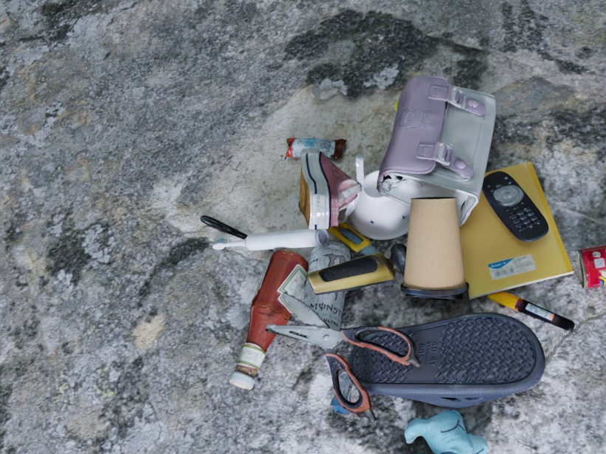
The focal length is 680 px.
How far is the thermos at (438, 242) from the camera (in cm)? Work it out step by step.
Edge pixels: (436, 198), (436, 298)
Real size across the view ~ 13.5 cm
Size in pixels = 298 - 198 = 100 px
Depth = focal length * real size / size in pixels = 680 * 13.5 / 100 = 91.8 cm
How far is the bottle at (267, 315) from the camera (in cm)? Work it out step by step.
Edge pixels: (291, 250), (245, 390)
Real size across the view ~ 21.0 cm
Size in pixels = sqrt((291 - 245)**2 + (390 - 250)**2) = 147 px
Depth = focal length * real size / size in pixels = 680 * 21.0 / 147 = 97.1 cm
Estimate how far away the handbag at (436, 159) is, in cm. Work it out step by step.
Edge pixels: (442, 77), (407, 204)
Real size across the view ~ 19.2 cm
Size in pixels = sqrt((442 - 407)**2 + (204 - 77)**2) = 132 px
Depth = focal length * real size / size in pixels = 680 * 19.2 / 132 = 98.9 cm
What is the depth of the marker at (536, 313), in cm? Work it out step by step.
Edge pixels: (492, 293), (574, 327)
Real size across the view ~ 12.0 cm
Size in pixels = sqrt((574 - 492)**2 + (327 - 293)**2) = 89 px
Depth = focal length * real size / size in pixels = 680 * 12.0 / 89 = 91.7 cm
